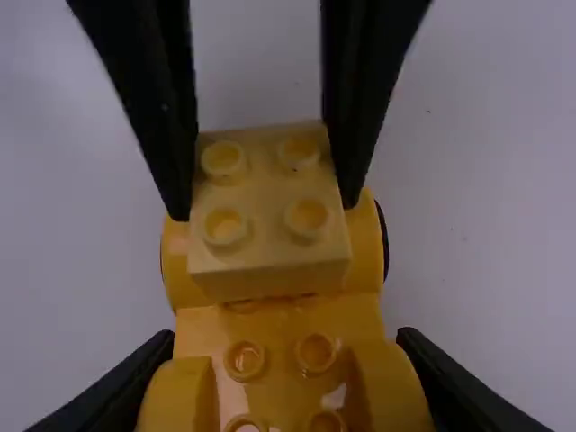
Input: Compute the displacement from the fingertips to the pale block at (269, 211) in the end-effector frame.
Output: 0.5 cm left, 4.2 cm up and 0.2 cm back to get there.
